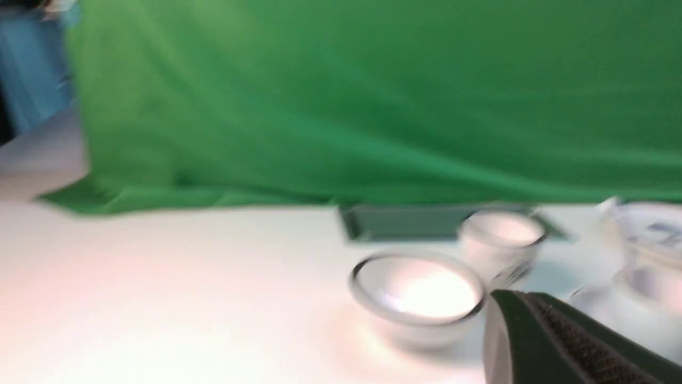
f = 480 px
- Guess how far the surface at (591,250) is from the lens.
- 23.4 inches
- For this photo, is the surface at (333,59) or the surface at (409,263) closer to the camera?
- the surface at (409,263)
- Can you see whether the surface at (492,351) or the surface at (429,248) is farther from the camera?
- the surface at (429,248)
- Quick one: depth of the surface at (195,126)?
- 24.1 inches
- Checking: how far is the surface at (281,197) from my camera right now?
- 25.8 inches
